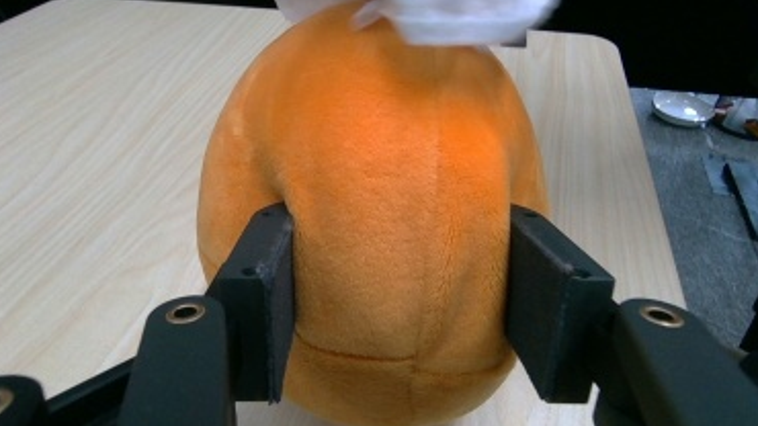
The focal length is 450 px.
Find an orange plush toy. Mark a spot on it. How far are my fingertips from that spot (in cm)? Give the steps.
Where the fingertips would meet: pixel (392, 234), depth ≈ 11.4 cm
Orange plush toy: pixel (392, 195), depth ≈ 8.4 cm
Ahead = object depth - fingertip depth = 8.4 - 11.4 = -3.0 cm
Right of the fingertips ≈ -0.2 cm
Down from the fingertips ≈ -0.9 cm
Distance = √(ahead² + right² + down²) = √((-3.0)² + (-0.2)² + (-0.9)²) = 3.1 cm
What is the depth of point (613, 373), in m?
0.069
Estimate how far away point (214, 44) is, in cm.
40.0
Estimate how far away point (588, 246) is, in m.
0.217
